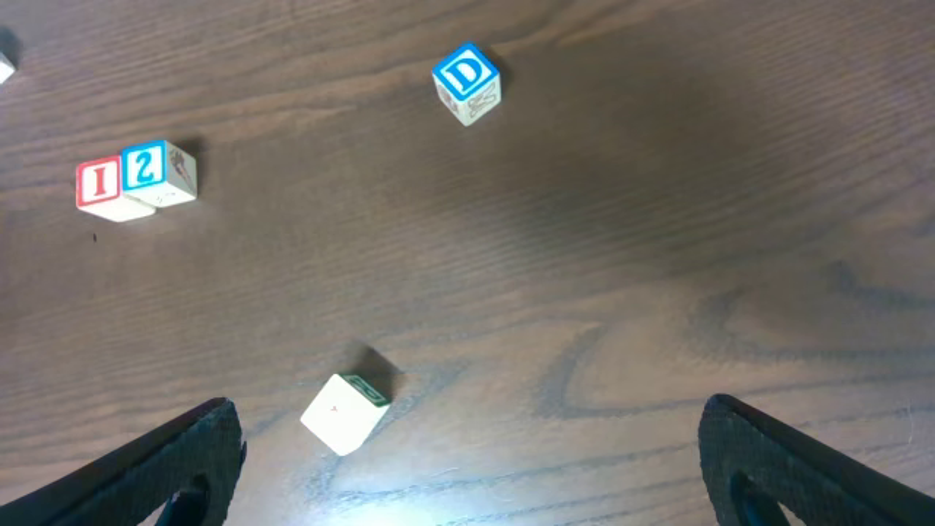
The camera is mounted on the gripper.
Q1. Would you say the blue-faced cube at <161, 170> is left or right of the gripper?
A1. left

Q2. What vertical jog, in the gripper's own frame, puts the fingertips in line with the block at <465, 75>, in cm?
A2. 5.5 cm up

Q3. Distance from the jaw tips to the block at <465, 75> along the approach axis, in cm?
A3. about 22.4 cm

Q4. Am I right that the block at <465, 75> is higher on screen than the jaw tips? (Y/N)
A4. Y

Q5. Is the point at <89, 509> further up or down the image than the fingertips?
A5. down

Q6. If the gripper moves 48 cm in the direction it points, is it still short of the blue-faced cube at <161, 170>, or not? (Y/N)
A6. N

